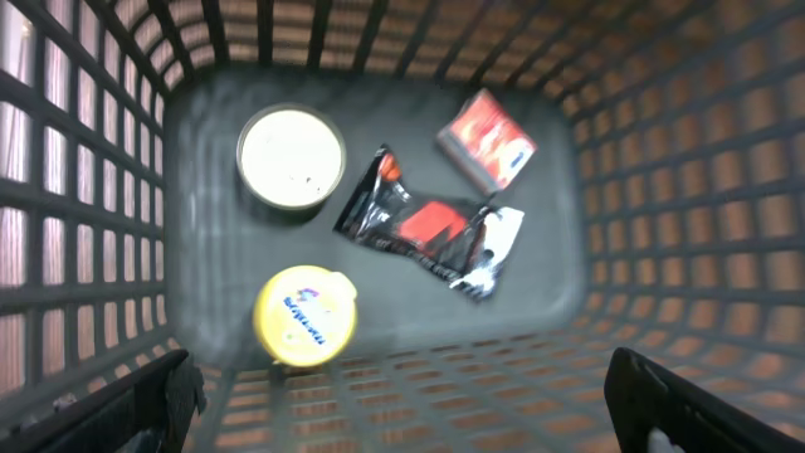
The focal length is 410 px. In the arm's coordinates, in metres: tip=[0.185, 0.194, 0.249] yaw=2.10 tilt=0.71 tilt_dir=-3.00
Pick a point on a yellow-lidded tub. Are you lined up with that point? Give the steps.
Yellow-lidded tub: pixel (306, 316)
Where the gripper would land if lowered vertically: (322, 334)
Error right in the picture ≈ -0.009 m
Error up in the picture ≈ 0.010 m
Picture right, in the arm's axes = (cos(yaw), sin(yaw)) = (cos(2.10), sin(2.10)) = (-0.505, 0.863)
Picture up, in the arm's axes = (-sin(yaw), cos(yaw)) = (-0.863, -0.505)
Move = error right × picture right + error up × picture up = -0.009 × (-0.505, 0.863) + 0.010 × (-0.863, -0.505) = (-0.004, -0.013) m
Goal = tip + move = (0.185, 0.194) + (-0.004, -0.013) = (0.181, 0.181) m
Distance to move = √((-0.004)² + (-0.013)²) = 0.014 m
Lined up (within 0.02 m)? 0.014 < 0.02, so yes
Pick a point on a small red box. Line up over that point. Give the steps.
Small red box: pixel (487, 145)
Where the gripper would land if lowered vertically: (322, 334)
Error right in the picture ≈ 0.140 m
Error up in the picture ≈ 0.152 m
Picture right, in the arm's axes = (cos(yaw), sin(yaw)) = (cos(2.10), sin(2.10)) = (-0.505, 0.863)
Picture up, in the arm's axes = (-sin(yaw), cos(yaw)) = (-0.863, -0.505)
Move = error right × picture right + error up × picture up = 0.140 × (-0.505, 0.863) + 0.152 × (-0.863, -0.505) = (-0.202, 0.044) m
Goal = tip + move = (0.185, 0.194) + (-0.202, 0.044) = (-0.017, 0.238) m
Distance to move = √((-0.202)² + 0.044²) = 0.207 m
Already lined up (within 0.02 m)? 0.207 ≥ 0.02, so no
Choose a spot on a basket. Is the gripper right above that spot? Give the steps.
Basket: pixel (649, 87)
Where the gripper would land if lowered vertically: (322, 334)
Error right in the picture ≈ 0.233 m
Error up in the picture ≈ 0.181 m
Picture right, in the arm's axes = (cos(yaw), sin(yaw)) = (cos(2.10), sin(2.10)) = (-0.505, 0.863)
Picture up, in the arm's axes = (-sin(yaw), cos(yaw)) = (-0.863, -0.505)
Move = error right × picture right + error up × picture up = 0.233 × (-0.505, 0.863) + 0.181 × (-0.863, -0.505) = (-0.274, 0.110) m
Goal = tip + move = (0.185, 0.194) + (-0.274, 0.110) = (-0.089, 0.304) m
Distance to move = √((-0.274)² + 0.110²) = 0.295 m
Lined up (within 0.02 m)? 0.295 ≥ 0.02, so no
